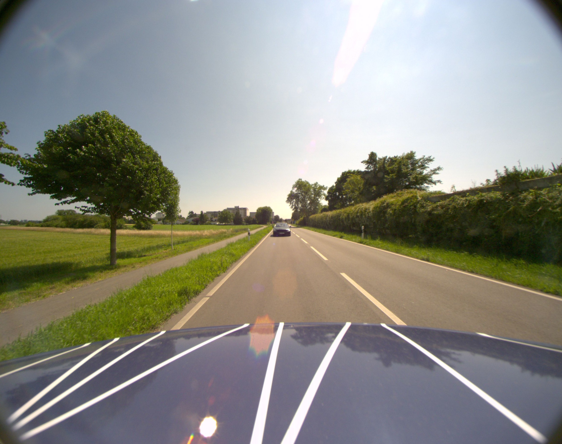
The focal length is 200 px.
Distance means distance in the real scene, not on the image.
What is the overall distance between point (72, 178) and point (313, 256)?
11467 millimetres

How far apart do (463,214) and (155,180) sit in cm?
1420

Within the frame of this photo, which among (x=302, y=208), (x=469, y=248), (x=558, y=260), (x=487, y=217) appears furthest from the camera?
(x=302, y=208)

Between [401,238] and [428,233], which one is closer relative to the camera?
[428,233]

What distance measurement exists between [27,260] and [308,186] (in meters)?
52.0

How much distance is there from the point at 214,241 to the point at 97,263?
11.4 meters

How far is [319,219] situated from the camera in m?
36.8

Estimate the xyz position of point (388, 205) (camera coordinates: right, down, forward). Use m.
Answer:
(7.58, -1.31, 14.11)

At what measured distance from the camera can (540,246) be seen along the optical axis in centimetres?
566

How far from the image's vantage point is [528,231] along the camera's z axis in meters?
5.82

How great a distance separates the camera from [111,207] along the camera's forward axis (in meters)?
9.17

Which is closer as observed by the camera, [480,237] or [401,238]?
[480,237]

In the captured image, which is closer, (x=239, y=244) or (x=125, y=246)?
(x=239, y=244)

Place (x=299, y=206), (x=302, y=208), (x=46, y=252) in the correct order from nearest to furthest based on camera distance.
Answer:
(x=46, y=252) < (x=302, y=208) < (x=299, y=206)

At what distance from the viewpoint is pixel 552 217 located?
5.24 m

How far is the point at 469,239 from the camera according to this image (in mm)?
7647

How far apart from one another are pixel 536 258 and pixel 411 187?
23.1 metres

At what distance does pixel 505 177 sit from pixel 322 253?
23.5 feet

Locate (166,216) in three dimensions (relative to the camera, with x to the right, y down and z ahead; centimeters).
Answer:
(-1008, -67, 1719)

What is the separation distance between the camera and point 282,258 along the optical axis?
8965 millimetres

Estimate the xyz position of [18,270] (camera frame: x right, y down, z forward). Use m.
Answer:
(-13.35, 2.32, 9.99)

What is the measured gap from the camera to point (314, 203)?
56489 mm

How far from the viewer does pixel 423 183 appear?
23.9 metres
